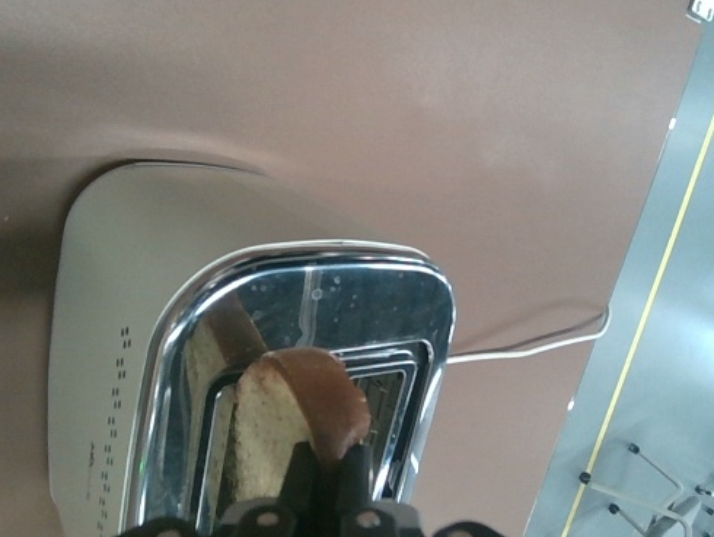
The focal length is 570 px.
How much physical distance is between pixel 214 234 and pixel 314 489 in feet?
0.405

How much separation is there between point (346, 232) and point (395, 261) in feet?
0.086

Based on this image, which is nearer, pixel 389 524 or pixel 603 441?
pixel 389 524

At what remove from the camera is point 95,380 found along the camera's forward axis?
0.834 ft

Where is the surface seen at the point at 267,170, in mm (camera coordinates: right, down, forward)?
(-63, -69, 399)

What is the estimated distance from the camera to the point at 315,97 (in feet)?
1.316

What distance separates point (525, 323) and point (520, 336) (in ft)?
0.055

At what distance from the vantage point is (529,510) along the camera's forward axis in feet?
2.810

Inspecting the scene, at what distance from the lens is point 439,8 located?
1.432 feet

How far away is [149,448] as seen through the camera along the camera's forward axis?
0.682 feet

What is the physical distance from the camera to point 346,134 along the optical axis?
0.427 meters

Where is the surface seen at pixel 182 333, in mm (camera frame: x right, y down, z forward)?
(-61, 23, 199)

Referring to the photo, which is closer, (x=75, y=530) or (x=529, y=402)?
(x=75, y=530)

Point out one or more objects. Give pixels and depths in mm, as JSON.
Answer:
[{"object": "brown-crusted square bread slice", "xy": [290, 409], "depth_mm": 163}]

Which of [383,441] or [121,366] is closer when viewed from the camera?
[121,366]

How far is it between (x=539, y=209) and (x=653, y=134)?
0.713ft

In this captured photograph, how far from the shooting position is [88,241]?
28.4 centimetres

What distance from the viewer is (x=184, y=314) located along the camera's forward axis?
7.83 inches
